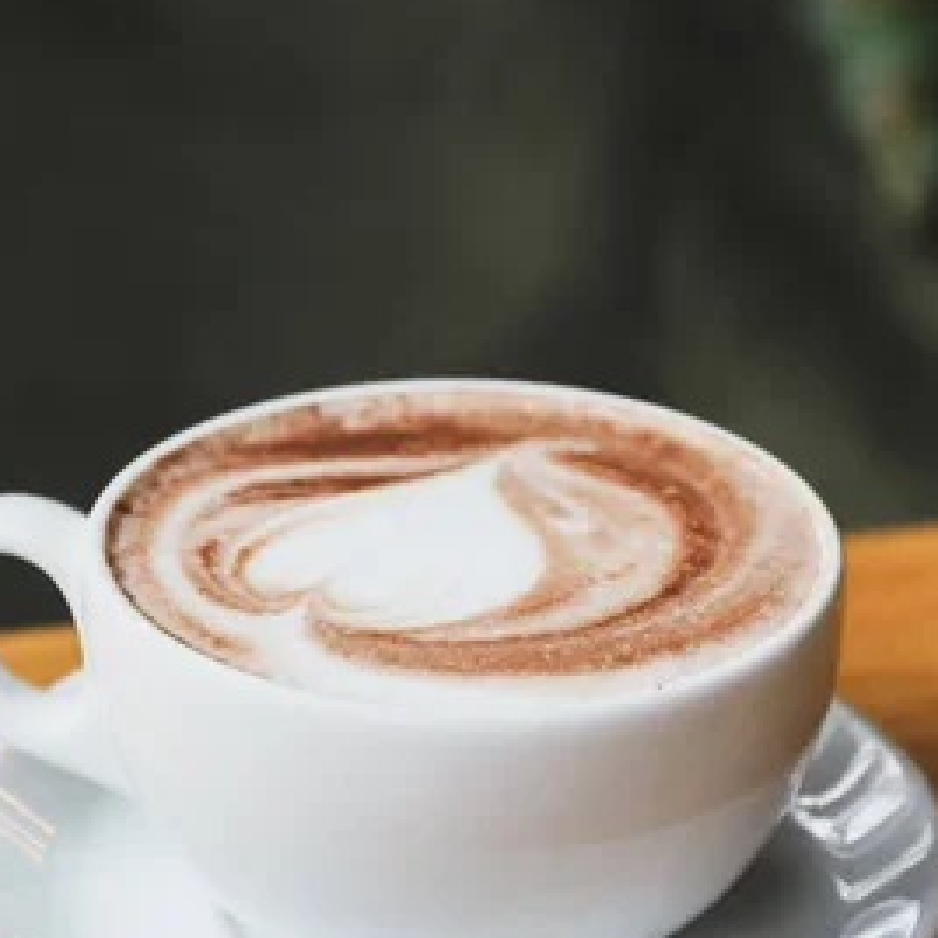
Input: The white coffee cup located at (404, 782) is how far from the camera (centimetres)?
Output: 51.5
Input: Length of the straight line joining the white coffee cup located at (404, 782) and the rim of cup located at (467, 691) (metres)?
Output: 0.017
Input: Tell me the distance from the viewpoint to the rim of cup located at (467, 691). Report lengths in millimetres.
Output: 524
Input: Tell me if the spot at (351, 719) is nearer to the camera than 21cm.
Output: no
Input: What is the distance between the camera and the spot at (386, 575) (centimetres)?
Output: 55.8
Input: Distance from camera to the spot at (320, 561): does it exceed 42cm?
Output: yes
